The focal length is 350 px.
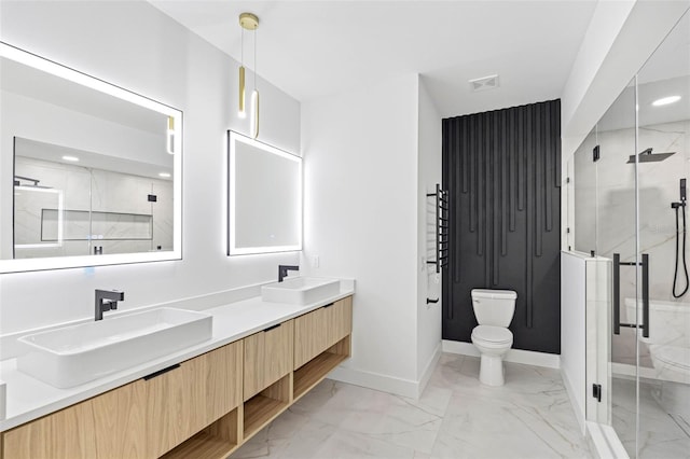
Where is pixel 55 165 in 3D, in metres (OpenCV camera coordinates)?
(-1.30, -0.29, 1.59)

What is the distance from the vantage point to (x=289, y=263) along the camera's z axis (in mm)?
3164

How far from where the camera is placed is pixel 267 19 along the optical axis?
208 cm

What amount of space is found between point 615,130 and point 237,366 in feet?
8.06

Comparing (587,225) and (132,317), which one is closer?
(132,317)

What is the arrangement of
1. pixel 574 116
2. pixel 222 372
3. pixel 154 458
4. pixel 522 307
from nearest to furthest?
pixel 154 458 → pixel 222 372 → pixel 574 116 → pixel 522 307

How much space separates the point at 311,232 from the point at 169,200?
4.58ft

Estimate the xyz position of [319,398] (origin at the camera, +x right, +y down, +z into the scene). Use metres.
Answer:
(-0.20, 1.32, 2.76)

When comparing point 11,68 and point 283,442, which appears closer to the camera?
point 11,68

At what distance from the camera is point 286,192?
3111 millimetres

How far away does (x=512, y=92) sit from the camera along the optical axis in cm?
311

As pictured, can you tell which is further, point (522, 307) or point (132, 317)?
point (522, 307)

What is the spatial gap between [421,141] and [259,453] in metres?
2.46

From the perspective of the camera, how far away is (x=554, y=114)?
3312mm

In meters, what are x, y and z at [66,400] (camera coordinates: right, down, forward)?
(-0.87, 0.53, 1.10)

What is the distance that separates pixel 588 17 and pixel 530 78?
2.65 feet

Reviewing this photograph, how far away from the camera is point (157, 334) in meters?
1.42

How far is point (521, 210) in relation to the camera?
3.47m

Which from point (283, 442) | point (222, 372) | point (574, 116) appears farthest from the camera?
point (574, 116)

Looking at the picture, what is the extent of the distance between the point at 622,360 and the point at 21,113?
3.10 metres

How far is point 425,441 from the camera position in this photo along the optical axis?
2.20m

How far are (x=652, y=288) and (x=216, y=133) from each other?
2.53 meters

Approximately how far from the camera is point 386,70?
107 inches
